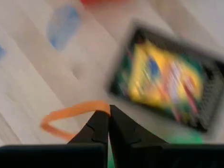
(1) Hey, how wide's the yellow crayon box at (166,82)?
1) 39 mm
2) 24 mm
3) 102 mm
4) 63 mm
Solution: 3
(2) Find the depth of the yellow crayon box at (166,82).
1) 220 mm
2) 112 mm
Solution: 1
